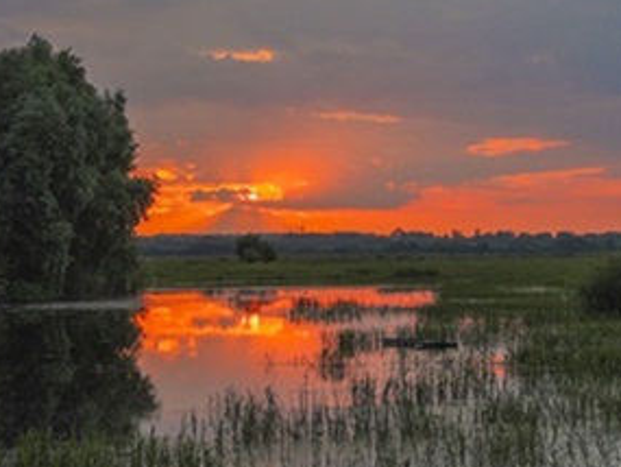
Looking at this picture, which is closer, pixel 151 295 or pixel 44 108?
pixel 44 108

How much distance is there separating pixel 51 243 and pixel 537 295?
83.8 feet

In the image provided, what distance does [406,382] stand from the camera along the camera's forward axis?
77.4 feet

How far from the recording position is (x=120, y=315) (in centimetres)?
5312

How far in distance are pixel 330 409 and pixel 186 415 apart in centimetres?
261

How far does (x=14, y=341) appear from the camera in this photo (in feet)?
126

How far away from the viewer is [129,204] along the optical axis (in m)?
69.1

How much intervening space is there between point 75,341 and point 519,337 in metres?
14.2

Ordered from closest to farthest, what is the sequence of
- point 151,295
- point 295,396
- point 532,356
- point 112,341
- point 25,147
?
point 295,396, point 532,356, point 112,341, point 25,147, point 151,295

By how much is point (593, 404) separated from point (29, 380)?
13.3 meters

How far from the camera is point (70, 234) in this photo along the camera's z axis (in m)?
62.9

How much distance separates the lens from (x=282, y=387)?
991 inches

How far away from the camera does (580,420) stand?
1906cm

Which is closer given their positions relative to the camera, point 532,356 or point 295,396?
point 295,396

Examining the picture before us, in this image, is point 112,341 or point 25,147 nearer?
point 112,341

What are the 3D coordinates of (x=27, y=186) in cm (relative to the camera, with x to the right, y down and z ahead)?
(-1509, -248, 6152)

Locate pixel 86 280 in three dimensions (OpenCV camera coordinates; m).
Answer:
(-13.46, 2.82, 69.33)

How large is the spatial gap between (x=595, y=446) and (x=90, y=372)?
15348mm

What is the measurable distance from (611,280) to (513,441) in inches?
1160

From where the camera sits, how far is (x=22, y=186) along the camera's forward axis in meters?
61.7

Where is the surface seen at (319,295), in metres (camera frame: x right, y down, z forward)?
(0.45, 3.65, 68.55)

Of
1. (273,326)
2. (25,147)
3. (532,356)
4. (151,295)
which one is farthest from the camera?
(151,295)

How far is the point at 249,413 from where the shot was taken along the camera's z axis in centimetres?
1902
